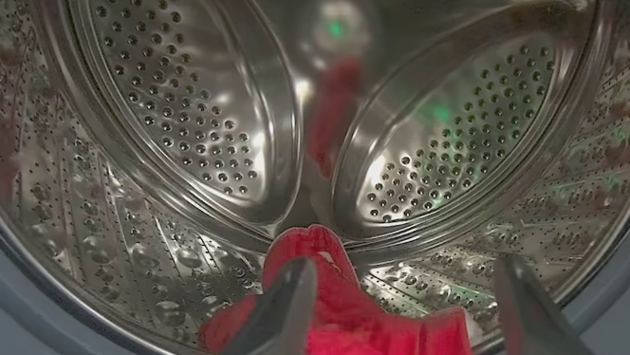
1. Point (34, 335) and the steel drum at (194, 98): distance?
Around 297 mm
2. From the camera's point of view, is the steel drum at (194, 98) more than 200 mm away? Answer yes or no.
Yes
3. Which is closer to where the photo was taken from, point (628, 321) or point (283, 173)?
Point (628, 321)
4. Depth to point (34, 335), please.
Around 214 mm
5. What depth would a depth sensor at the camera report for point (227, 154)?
Around 506 mm
